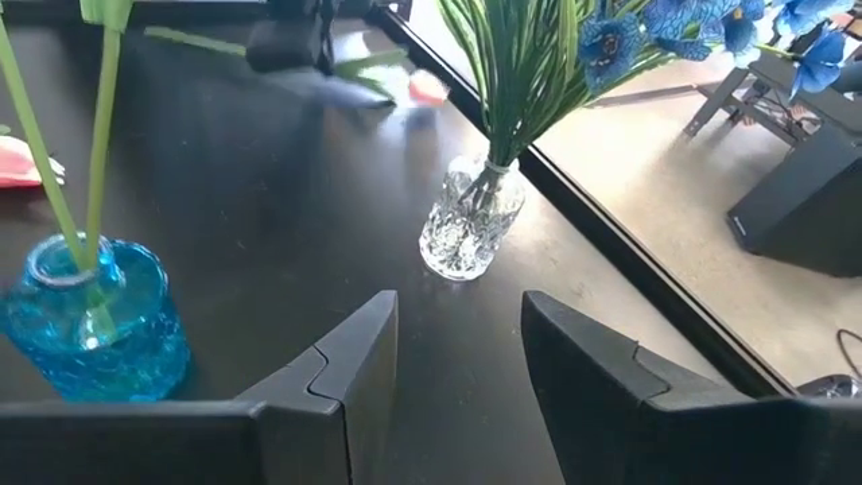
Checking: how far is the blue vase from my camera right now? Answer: 186 millimetres
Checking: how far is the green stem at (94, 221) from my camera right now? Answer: 167 millimetres
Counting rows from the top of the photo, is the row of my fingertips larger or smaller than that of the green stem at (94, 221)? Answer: larger
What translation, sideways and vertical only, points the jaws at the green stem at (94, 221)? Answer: left 139 millimetres and up 4 millimetres
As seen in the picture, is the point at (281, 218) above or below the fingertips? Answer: above
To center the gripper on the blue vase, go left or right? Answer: left
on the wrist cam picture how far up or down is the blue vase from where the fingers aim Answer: down 43 millimetres
